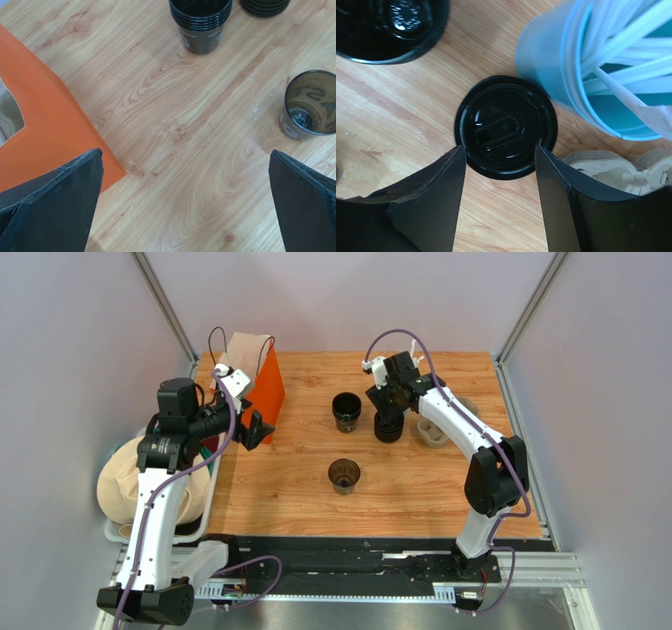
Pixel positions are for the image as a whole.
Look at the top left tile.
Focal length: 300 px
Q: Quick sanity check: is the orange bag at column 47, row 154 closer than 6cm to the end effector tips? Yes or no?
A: No
